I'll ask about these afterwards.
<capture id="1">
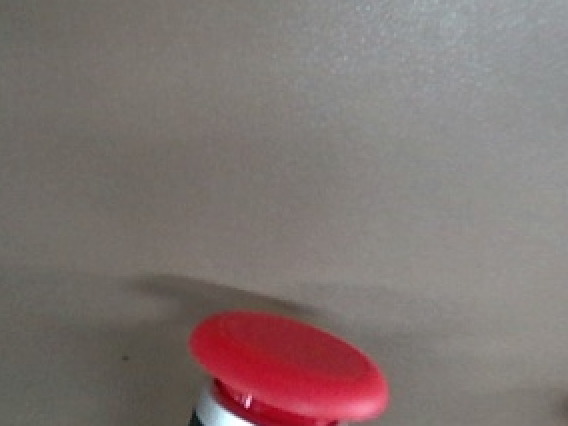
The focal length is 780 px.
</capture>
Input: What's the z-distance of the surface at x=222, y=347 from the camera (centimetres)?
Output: 14.5 cm
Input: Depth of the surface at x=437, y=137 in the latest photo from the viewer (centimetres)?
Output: 16.2 cm
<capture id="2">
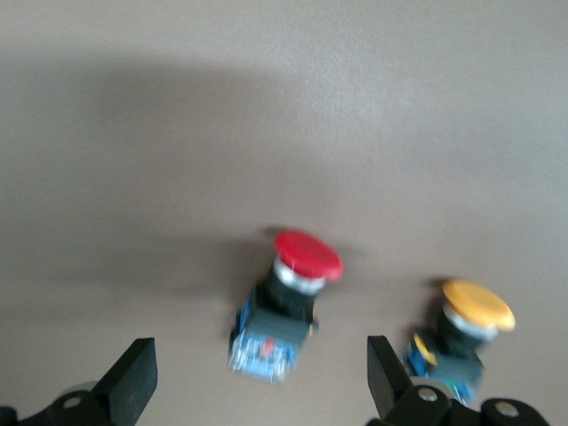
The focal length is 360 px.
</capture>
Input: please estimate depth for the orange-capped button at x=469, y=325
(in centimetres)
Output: 19.6 cm
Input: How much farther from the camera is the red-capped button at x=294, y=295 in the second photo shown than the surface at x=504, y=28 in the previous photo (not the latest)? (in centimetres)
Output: 2.4 cm
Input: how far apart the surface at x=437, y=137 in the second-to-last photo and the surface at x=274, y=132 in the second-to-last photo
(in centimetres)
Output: 3.4 cm
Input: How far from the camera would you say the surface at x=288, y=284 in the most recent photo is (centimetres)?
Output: 17.9 cm
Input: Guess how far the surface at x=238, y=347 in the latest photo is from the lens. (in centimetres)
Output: 18.5 cm
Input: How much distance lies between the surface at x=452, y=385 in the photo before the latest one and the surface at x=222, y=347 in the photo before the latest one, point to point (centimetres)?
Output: 6.4 cm
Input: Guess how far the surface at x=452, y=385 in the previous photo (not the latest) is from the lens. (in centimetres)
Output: 18.0 cm
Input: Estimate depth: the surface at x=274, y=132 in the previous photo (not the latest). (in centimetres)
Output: 15.8 cm
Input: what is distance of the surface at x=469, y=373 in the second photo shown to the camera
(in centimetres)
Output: 20.5 cm
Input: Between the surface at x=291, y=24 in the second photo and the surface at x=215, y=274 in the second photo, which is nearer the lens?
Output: The surface at x=291, y=24 in the second photo
